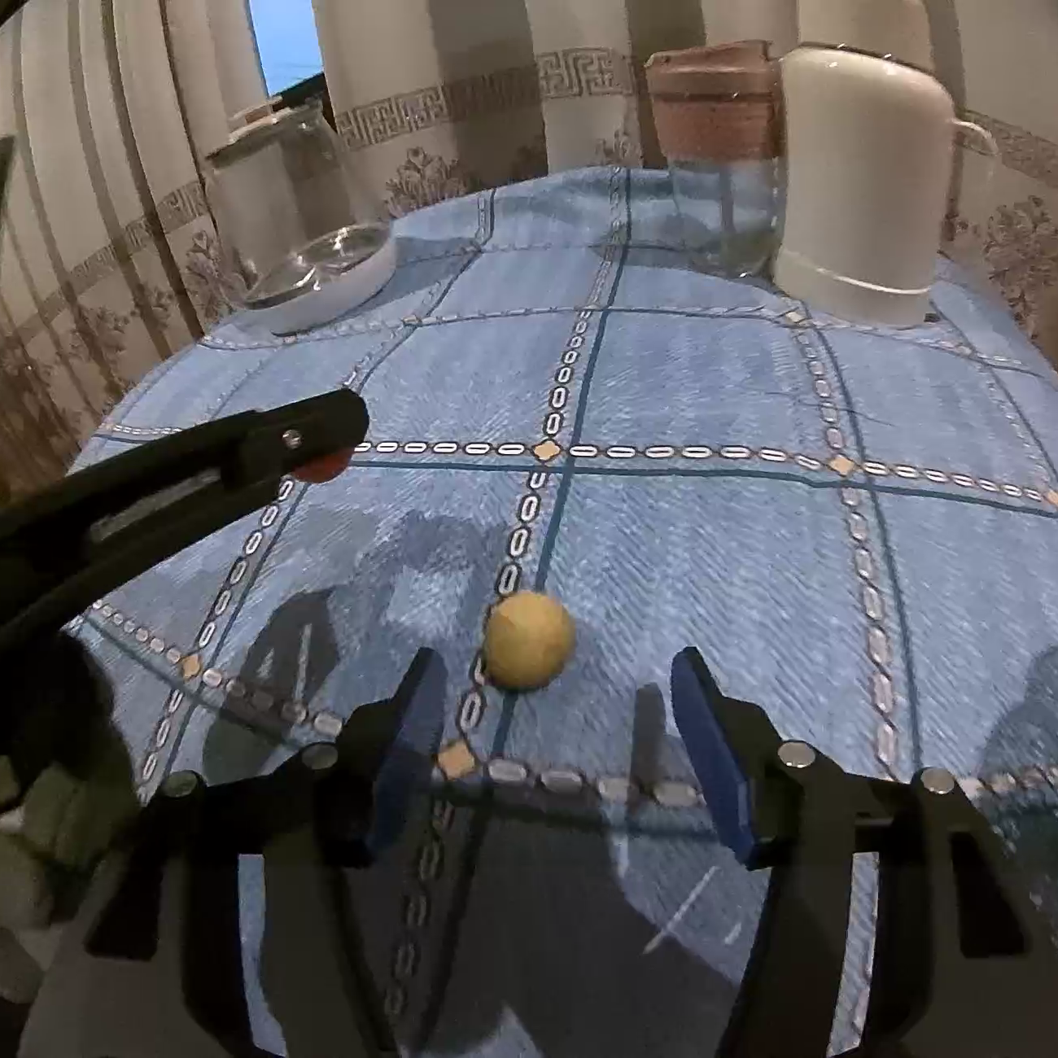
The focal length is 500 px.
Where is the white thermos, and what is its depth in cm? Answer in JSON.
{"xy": [861, 180], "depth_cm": 19.4}
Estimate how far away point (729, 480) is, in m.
0.183
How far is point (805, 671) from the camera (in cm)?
13.3
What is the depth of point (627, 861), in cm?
10.9
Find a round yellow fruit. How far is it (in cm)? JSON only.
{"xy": [529, 641], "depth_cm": 13.5}
